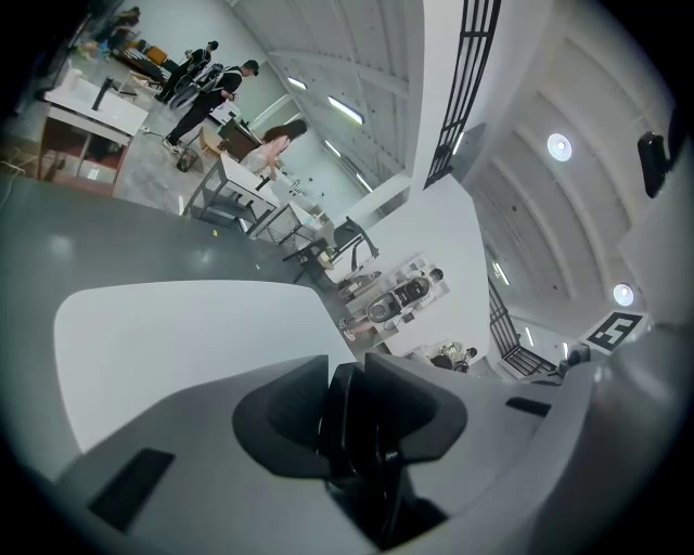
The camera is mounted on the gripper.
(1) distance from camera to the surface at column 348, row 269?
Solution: 2.54 meters, roughly.
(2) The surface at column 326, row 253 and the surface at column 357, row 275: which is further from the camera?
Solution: It's the surface at column 357, row 275.
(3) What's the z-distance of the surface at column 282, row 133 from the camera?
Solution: Depth: 1.66 meters.
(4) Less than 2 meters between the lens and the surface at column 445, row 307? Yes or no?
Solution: No.
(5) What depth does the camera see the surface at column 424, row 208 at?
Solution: That's 3.40 meters.
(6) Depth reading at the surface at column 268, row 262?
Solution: Estimated at 1.79 meters.
